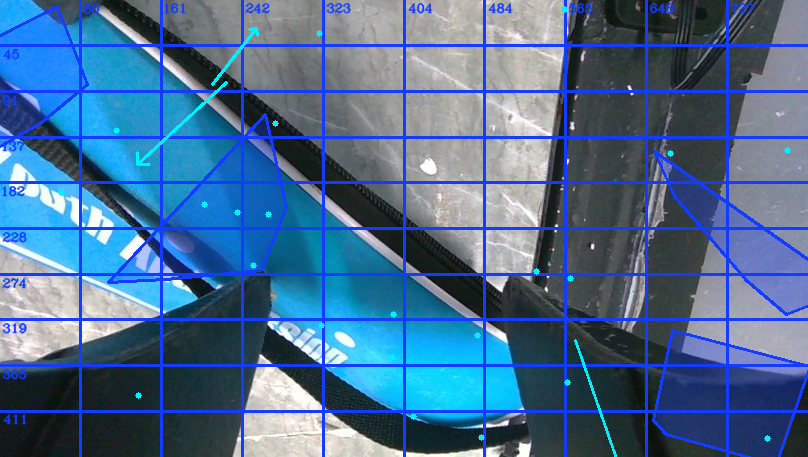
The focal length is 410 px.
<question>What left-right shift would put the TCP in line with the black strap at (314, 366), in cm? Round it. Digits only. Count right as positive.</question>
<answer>-3</answer>
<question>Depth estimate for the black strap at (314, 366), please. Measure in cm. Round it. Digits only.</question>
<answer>18</answer>
